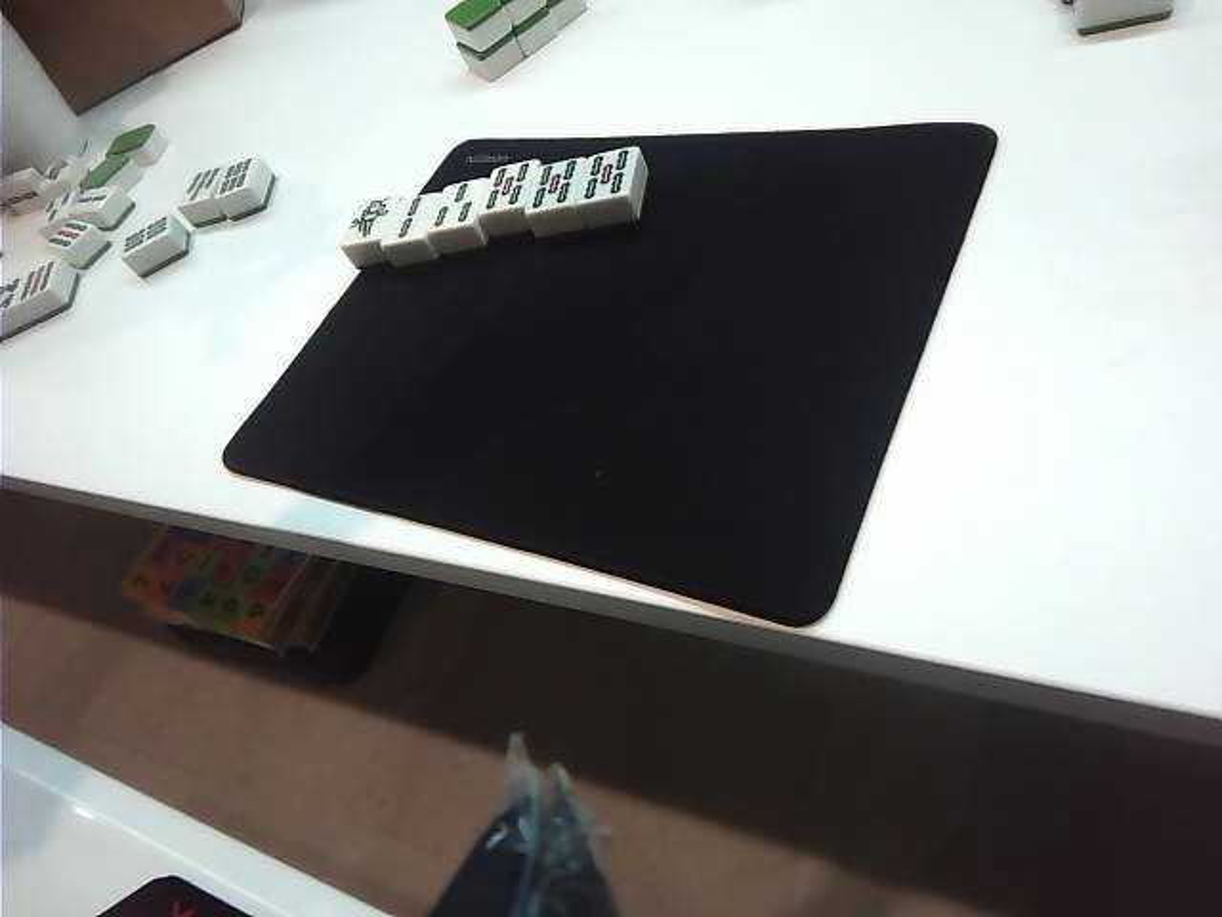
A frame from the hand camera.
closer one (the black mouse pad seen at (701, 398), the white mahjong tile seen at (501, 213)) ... the black mouse pad
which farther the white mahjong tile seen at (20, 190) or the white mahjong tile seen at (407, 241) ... the white mahjong tile seen at (20, 190)
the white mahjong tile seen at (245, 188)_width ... 47 mm
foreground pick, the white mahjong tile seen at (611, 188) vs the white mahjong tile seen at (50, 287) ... the white mahjong tile seen at (611, 188)
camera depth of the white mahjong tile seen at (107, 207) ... 747 mm
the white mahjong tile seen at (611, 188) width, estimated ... 38 mm
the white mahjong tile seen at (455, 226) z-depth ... 516 mm
